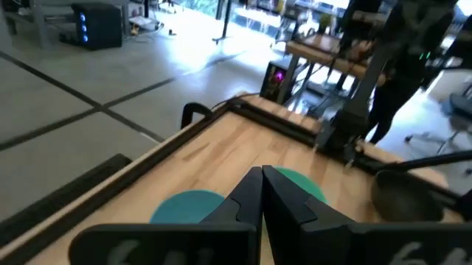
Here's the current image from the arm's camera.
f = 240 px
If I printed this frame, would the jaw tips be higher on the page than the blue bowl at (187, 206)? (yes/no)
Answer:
yes
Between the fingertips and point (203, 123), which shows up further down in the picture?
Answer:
the fingertips
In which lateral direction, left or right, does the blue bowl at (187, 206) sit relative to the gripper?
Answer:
left
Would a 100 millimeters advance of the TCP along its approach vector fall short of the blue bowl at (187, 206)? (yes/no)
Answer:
yes
